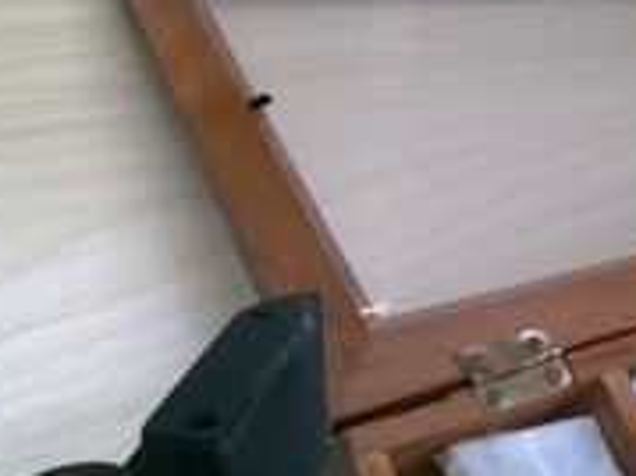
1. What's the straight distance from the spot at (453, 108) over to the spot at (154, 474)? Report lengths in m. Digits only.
0.218
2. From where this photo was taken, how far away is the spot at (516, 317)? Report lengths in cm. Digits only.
17.3
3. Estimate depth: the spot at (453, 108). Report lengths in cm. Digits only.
27.0
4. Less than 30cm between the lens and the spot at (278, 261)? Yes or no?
Yes
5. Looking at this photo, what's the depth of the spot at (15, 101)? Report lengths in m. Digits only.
0.239
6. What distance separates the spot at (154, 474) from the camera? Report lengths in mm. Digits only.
72
